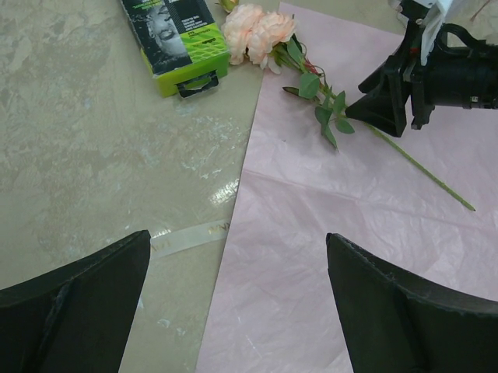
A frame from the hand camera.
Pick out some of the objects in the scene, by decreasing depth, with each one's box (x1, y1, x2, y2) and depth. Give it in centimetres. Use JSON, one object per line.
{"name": "peach artificial flower", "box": [222, 4, 265, 64], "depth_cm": 38.2}
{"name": "pink paper sheet", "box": [197, 4, 498, 373], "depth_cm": 37.9}
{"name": "peach artificial flower", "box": [247, 12, 296, 73], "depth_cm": 37.0}
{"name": "green black box", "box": [121, 0, 230, 97], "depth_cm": 36.1}

